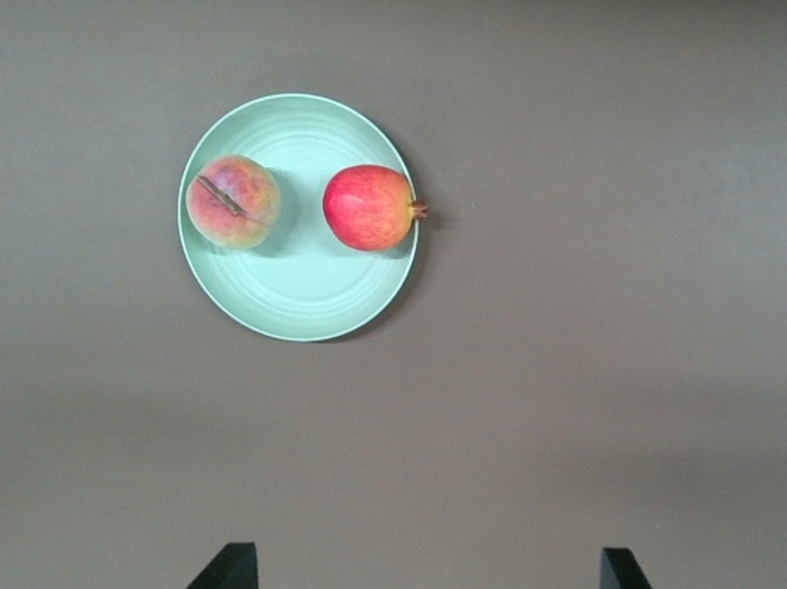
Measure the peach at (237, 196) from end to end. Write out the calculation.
Actual size ≈ 8.1 cm
Opposite edges: (208, 240), (258, 165)
Size in pixels = √((258 − 208)² + (240 − 165)²) = 90 px
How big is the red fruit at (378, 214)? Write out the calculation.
Actual size ≈ 7.6 cm
Opposite edges: (337, 173), (402, 238)
Size in pixels = √((402 − 337)² + (238 − 173)²) = 92 px
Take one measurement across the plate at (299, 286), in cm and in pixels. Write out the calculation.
Actual size ≈ 22.6 cm
Opposite edges: (280, 96), (313, 339)
Size in pixels = √((313 − 280)² + (339 − 96)²) = 245 px
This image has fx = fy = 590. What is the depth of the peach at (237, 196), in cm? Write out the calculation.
Depth = focal length × actual size / size in pixels = 590 × 8.1 / 90 = 53.1 cm
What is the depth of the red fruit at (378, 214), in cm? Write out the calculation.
Depth = focal length × actual size / size in pixels = 590 × 7.6 / 92 = 48.7 cm
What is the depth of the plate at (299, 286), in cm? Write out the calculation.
Depth = focal length × actual size / size in pixels = 590 × 22.6 / 245 = 54.4 cm
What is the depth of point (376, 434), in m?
0.601
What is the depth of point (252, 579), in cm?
14.8
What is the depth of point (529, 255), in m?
0.567
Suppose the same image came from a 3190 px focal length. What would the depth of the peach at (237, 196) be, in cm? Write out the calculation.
Depth = focal length × actual size / size in pixels = 3190 × 8.1 / 90 = 287.1 cm
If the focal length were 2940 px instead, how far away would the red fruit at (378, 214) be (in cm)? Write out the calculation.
Depth = focal length × actual size / size in pixels = 2940 × 7.6 / 92 = 242.9 cm
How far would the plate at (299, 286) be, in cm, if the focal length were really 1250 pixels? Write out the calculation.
Depth = focal length × actual size / size in pixels = 1250 × 22.6 / 245 = 115.3 cm
